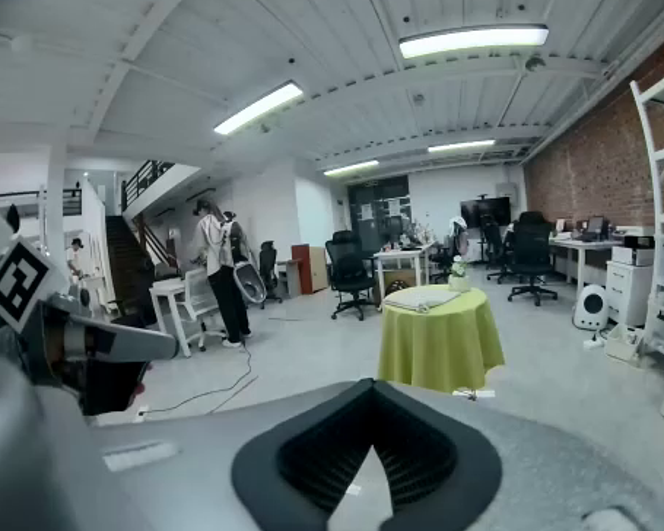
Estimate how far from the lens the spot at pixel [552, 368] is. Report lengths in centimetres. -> 94.6 cm
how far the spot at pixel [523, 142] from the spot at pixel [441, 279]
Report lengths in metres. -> 3.487 m
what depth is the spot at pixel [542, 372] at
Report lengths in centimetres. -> 95.6 cm
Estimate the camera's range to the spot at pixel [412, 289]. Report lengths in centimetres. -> 116.5 cm
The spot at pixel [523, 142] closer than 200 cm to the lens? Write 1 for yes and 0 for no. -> 0
